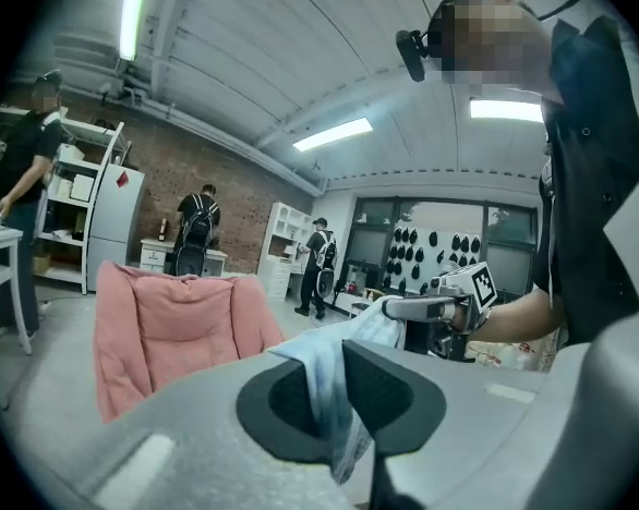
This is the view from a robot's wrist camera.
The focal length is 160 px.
> I need to know: is pixel 376,135 nearer the camera than pixel 284,279 is?
Yep.
> Could you work out the distance between pixel 480,289 and pixel 363,281?
Close to 11 ft.
> How far off is pixel 410,290 from whoever took this picture?
9 ft.
> Out of pixel 207,267 and pixel 363,281, which is closer in?
Pixel 207,267.
> Could you estimate how far pixel 285,186 is from the camera?
About 12 ft from the camera.
> If I drew a straight line from pixel 410,290 to pixel 376,135, how long would it be?
Close to 9 ft.
> Straight-line distance, pixel 285,186 to pixel 207,267?
Straight line: 8 ft.
